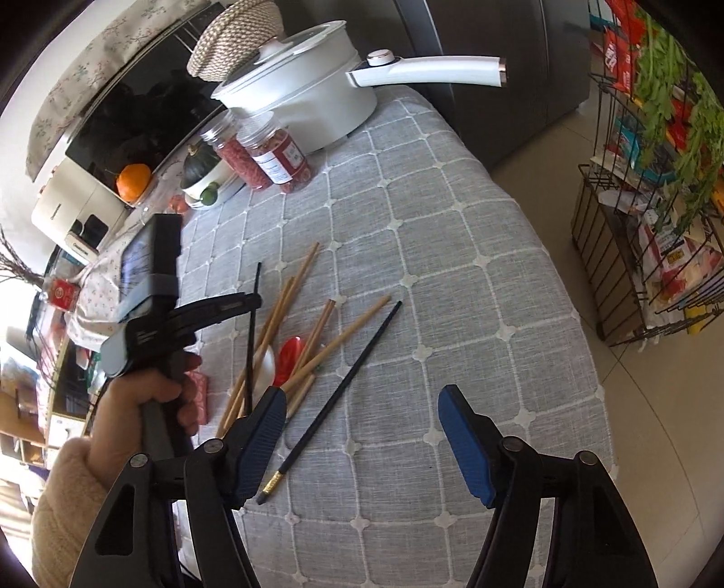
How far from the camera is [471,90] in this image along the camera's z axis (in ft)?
1.19

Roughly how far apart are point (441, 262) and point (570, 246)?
0.45 m

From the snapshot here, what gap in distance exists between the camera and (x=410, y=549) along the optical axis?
16.3cm

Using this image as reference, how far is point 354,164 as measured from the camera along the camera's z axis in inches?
13.14

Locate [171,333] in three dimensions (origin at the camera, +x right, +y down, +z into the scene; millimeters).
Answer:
(-126, 10, 151)

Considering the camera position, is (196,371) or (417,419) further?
(196,371)

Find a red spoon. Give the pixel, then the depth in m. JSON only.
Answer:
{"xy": [290, 355], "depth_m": 0.263}

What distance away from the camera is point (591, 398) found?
15.5 centimetres

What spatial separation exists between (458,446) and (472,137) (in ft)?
1.97

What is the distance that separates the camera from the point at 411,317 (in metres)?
0.24

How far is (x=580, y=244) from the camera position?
42.1 cm

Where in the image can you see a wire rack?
(656, 181)

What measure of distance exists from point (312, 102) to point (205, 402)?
411 millimetres

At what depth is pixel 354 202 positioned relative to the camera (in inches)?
12.27

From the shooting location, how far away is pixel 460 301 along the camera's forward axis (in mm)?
227

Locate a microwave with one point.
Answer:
[136, 118]

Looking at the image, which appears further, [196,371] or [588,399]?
[196,371]

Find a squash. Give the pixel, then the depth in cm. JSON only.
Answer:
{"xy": [204, 172], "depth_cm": 37.7}

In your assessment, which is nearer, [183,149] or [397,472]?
[397,472]

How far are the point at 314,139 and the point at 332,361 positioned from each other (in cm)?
31.5

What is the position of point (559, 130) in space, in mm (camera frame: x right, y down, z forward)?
(620, -596, 563)

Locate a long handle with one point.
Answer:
(445, 70)
